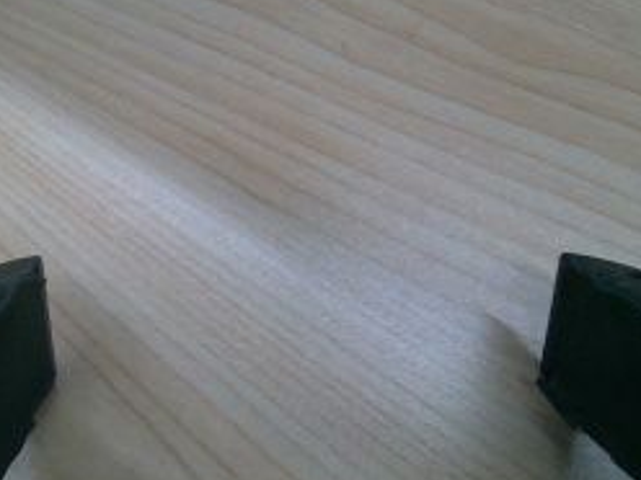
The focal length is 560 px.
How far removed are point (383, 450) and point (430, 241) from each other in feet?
0.136

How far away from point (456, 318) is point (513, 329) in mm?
10

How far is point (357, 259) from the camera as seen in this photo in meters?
0.111

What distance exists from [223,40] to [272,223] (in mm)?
53

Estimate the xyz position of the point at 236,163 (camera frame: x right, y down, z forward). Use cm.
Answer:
(-1.8, -1.6, 11.9)

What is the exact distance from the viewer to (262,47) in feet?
0.443

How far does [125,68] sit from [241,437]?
88 millimetres

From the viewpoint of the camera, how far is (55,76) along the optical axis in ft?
0.408

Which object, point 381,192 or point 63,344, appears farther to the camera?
point 381,192

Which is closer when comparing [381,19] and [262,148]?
[262,148]

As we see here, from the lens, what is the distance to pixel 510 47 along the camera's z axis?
0.143 m

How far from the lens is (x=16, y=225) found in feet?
0.346

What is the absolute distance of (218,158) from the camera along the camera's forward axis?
11.9 cm

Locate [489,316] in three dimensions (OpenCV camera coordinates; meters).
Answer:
(0.031, 0.014, 0.109)

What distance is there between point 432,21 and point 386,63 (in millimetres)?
19

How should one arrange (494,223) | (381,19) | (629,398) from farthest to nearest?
(381,19) → (494,223) → (629,398)

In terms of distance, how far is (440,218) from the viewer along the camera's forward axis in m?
0.118

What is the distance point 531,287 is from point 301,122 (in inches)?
2.28

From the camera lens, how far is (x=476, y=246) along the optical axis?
116 mm

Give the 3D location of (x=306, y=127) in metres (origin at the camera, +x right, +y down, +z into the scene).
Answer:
(-0.003, -0.025, 0.125)

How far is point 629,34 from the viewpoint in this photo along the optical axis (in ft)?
0.487

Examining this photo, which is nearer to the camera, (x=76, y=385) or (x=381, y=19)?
(x=76, y=385)

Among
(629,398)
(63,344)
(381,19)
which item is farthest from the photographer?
(381,19)
